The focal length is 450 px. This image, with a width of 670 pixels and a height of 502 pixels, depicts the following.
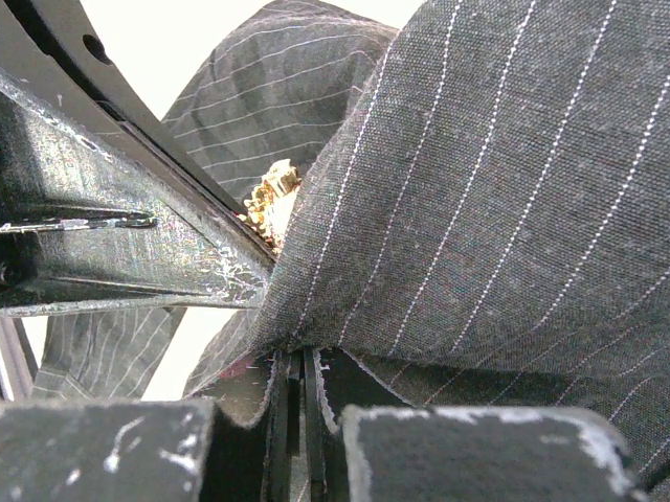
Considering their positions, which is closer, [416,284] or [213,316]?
[416,284]

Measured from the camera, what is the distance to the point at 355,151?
92 mm

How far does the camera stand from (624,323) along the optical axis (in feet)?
0.336

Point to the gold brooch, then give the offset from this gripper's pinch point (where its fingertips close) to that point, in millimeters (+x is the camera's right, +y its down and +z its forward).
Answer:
[273, 196], offset (-4, -35, -34)

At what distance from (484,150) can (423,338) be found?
0.047m

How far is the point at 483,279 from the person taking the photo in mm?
103

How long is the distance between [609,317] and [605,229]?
2.3cm

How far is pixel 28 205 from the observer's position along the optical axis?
0.369ft

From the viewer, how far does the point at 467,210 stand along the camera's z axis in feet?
0.322

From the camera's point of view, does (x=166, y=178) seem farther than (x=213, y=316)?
No

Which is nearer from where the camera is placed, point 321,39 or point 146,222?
point 146,222

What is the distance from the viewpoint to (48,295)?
0.383 feet

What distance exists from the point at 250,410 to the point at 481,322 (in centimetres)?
6.1

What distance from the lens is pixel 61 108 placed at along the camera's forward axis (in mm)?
95

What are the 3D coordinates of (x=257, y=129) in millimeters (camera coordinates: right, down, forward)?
(-43, -66, 245)

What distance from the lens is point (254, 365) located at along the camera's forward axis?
0.092m

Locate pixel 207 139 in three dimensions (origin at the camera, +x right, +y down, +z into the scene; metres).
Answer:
(-0.077, -0.067, 0.271)

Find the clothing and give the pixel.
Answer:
[517,210]

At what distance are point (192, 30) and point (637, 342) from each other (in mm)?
340
